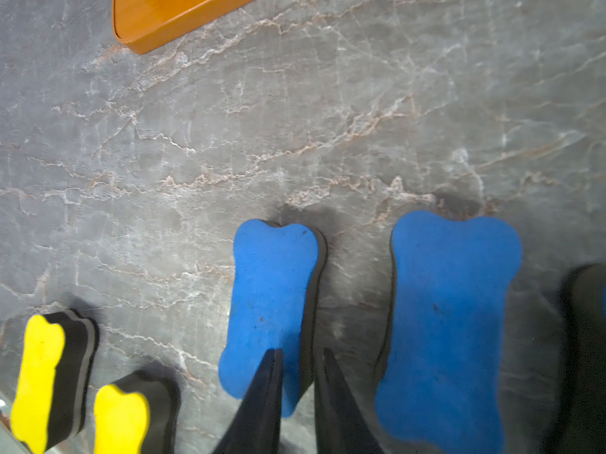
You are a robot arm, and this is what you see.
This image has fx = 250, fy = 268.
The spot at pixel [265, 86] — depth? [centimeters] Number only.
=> 13
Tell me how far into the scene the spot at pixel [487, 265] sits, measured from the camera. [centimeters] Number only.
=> 8
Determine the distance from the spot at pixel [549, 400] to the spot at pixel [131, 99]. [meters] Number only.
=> 0.25
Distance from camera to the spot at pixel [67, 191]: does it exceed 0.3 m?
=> no
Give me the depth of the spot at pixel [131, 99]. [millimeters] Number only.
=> 163
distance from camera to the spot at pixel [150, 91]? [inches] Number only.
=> 6
